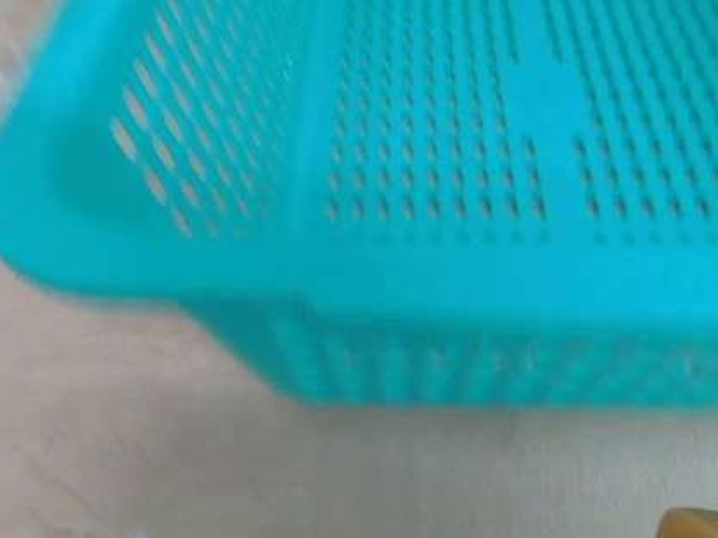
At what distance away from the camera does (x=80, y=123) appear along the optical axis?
12.6 centimetres

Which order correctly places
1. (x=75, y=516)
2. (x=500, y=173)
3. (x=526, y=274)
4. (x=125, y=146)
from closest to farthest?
(x=526, y=274)
(x=125, y=146)
(x=75, y=516)
(x=500, y=173)

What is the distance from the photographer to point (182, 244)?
3.88 inches

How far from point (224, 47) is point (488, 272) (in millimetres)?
146

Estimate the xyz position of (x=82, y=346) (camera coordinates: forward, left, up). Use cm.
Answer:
(21.5, 9.1, -2.6)

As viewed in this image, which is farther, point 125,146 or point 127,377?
point 127,377

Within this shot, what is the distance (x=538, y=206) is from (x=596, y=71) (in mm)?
77

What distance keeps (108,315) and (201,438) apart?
0.194ft

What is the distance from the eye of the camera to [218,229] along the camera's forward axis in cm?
18.6

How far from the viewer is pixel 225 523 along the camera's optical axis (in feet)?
0.581

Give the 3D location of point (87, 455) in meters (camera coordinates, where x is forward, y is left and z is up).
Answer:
(0.191, 0.080, -0.055)

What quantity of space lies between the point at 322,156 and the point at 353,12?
0.323 feet

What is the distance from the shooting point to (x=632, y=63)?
0.926 ft

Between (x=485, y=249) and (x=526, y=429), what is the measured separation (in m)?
0.112

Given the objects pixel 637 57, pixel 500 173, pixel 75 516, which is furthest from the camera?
pixel 637 57

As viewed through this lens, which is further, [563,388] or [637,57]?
[637,57]

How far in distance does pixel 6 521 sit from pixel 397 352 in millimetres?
123

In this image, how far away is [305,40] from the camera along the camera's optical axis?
0.296 m

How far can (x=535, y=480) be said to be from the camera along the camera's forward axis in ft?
0.597

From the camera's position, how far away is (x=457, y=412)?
0.640 feet

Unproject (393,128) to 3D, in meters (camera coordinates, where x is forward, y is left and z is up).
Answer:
(0.267, -0.013, 0.054)

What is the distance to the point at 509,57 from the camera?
0.291 m

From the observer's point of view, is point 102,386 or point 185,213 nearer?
point 185,213
